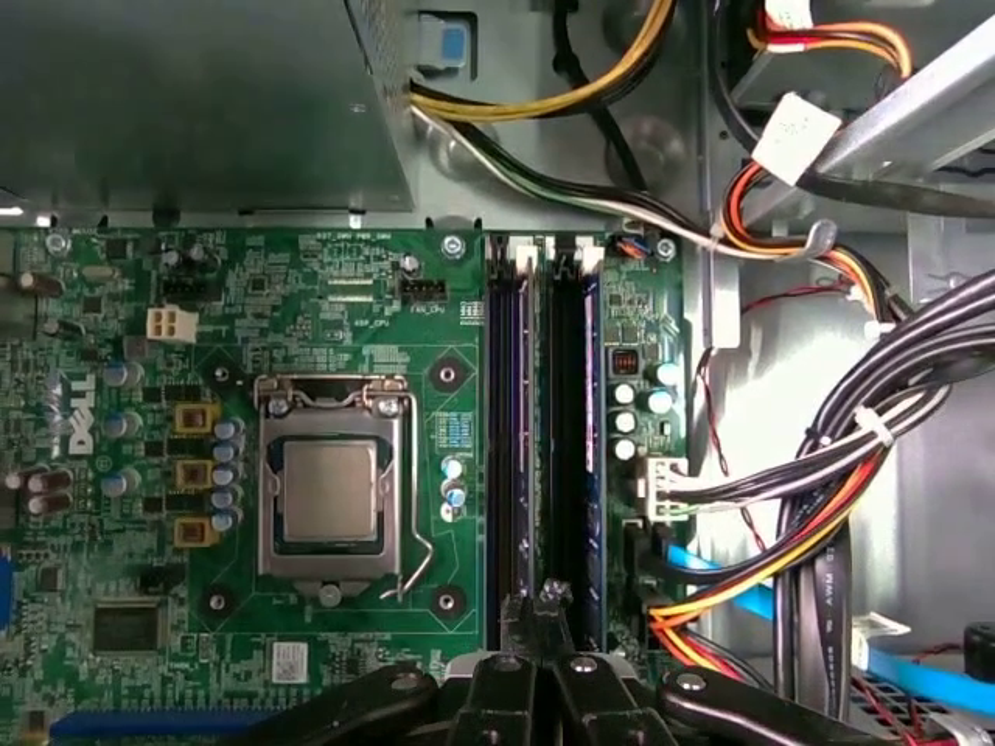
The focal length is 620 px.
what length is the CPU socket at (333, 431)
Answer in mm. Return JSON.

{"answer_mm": 67}

